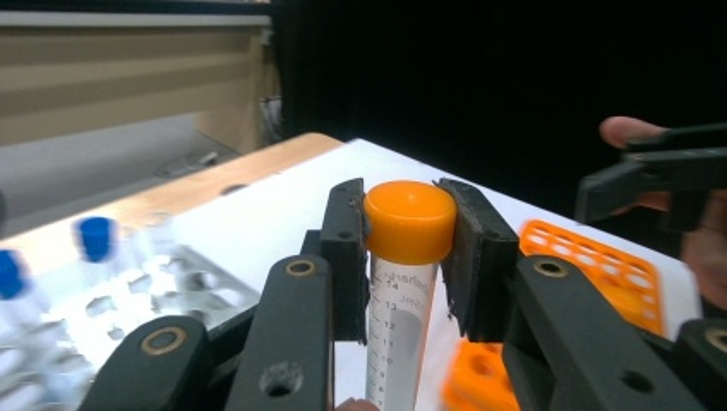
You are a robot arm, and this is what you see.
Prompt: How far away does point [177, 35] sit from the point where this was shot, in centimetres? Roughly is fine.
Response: Around 146 centimetres.

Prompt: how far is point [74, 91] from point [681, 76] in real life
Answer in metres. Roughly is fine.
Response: Around 1.78 metres.

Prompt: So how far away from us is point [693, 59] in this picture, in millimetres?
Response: Around 813 millimetres.

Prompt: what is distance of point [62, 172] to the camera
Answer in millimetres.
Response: Around 1717 millimetres.

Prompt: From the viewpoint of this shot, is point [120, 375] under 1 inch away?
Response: No.

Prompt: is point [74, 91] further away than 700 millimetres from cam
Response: Yes.

